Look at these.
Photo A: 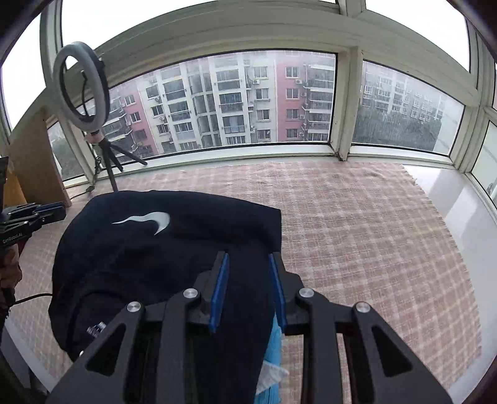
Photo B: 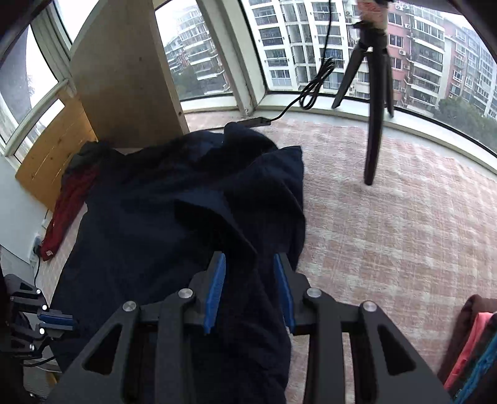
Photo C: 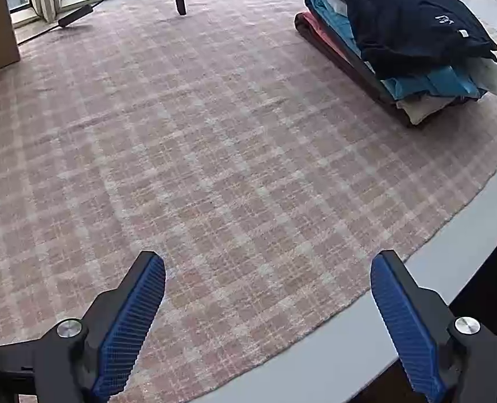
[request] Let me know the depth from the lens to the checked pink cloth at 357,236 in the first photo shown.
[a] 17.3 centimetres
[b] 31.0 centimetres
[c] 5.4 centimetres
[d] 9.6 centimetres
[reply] b
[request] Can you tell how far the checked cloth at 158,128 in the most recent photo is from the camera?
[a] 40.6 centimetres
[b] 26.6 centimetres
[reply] a
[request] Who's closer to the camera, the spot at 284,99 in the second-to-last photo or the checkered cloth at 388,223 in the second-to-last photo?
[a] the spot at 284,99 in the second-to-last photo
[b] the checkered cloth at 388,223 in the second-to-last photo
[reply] b
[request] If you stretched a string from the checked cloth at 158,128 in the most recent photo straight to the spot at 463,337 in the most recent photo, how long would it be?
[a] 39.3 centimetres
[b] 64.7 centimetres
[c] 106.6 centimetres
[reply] a
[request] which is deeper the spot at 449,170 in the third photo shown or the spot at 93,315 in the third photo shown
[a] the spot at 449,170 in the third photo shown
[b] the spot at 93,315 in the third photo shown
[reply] a
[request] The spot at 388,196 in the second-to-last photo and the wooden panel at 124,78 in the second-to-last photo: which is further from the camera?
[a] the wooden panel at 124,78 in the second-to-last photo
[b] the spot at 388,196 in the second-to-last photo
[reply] a
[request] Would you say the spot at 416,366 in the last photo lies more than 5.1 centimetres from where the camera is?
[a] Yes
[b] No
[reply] a
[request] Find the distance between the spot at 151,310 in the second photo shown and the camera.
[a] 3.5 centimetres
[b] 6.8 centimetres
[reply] b
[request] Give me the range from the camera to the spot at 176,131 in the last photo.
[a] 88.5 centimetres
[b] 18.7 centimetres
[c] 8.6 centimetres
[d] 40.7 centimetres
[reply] d
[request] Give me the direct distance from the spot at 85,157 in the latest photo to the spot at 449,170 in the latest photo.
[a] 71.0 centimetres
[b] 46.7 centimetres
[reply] b
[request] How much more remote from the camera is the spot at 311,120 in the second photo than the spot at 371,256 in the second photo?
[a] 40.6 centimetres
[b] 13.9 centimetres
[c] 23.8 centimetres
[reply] b
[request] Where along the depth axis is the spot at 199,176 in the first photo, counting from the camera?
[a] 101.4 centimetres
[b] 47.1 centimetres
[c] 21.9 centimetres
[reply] b
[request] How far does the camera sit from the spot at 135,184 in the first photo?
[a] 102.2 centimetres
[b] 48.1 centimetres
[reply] b
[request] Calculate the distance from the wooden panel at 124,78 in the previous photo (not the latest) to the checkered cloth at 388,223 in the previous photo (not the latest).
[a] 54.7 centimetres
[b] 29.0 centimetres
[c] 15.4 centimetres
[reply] a
